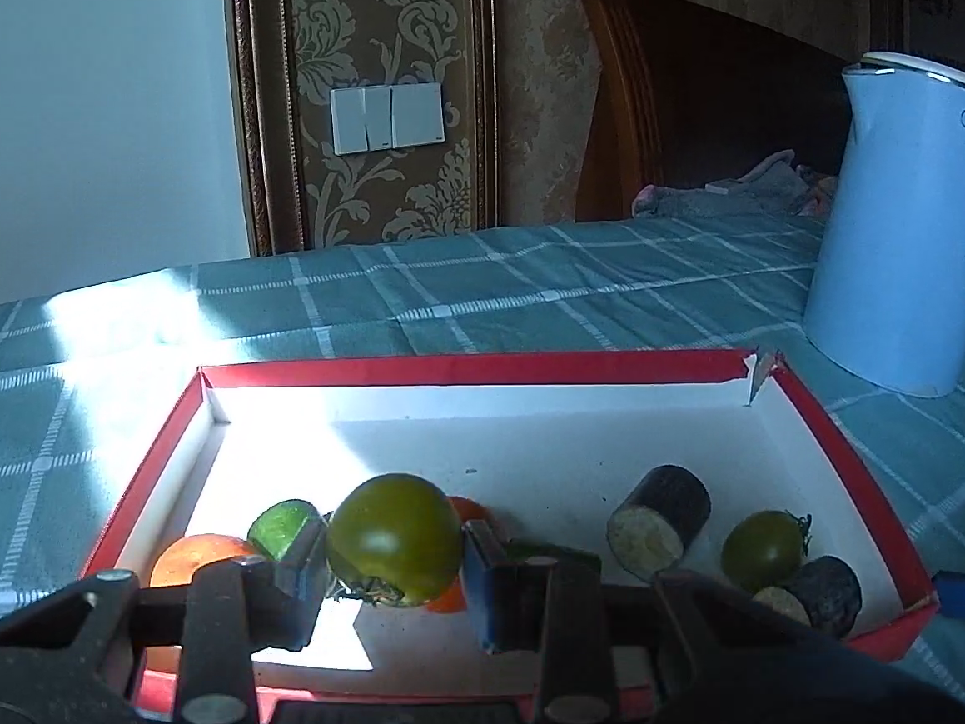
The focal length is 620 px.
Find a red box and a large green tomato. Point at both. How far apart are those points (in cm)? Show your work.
Red box: at (464, 367), depth: about 32.3 cm
Large green tomato: at (394, 550), depth: about 13.4 cm
Difference in the image plane: about 5.7 cm
Depth difference = 32.3 - 13.4 = 18.9 cm
Straight-line distance = sqrt(difference in the image plane^2 + depth difference^2) = sqrt(5.7^2 + 18.9^2) = 19.7 cm
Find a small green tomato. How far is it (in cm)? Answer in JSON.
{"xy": [763, 550], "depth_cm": 20.0}
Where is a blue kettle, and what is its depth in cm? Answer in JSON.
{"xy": [914, 220], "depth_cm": 29.8}
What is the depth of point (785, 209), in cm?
108.1
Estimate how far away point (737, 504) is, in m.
0.258
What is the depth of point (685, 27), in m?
1.024
